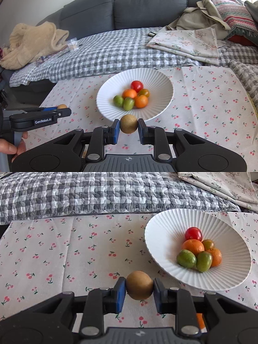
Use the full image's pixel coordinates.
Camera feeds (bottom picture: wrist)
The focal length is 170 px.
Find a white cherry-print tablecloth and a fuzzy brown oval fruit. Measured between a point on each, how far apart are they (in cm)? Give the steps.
White cherry-print tablecloth: pixel (51, 252), depth ≈ 29.6 cm
Fuzzy brown oval fruit: pixel (139, 285), depth ≈ 13.8 cm
Gap in the image plane ≈ 17.1 cm
Depth gap = 29.6 − 13.8 = 15.8 cm
Straight-line distance = √(gap in the image plane² + depth gap²) = √(17.1² + 15.8²) = 23.3 cm
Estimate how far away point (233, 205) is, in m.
0.440
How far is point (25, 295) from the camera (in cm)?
22.1
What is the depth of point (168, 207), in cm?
41.2
